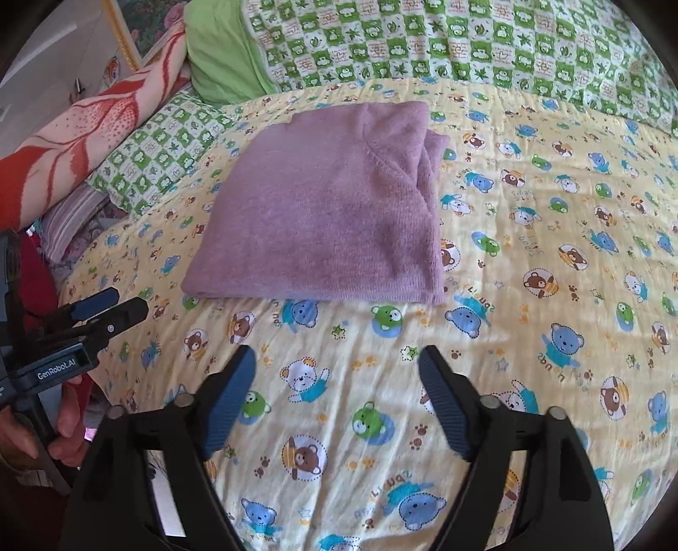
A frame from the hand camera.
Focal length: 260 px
Prompt: Does the camera see the spot at pixel (251, 429) from a shorter distance than the spot at pixel (532, 178)?
Response: yes

Prompt: If you measured straight from the spot at pixel (437, 123) to the spot at pixel (461, 328) with a ruler, what would you get?
Response: around 28.4 centimetres

Prompt: please estimate depth for the spot at pixel (437, 123)
Response: around 29.1 centimetres

Prompt: How far away does the spot at pixel (461, 328) sit from the point where this was shot?
Response: around 16.6 centimetres

Prompt: What distance separates the spot at pixel (456, 329) from the camera?
Response: around 16.7 centimetres

Prompt: Let me check the distance from the spot at pixel (271, 168) to the spot at pixel (456, 329).
Response: around 21.5 centimetres

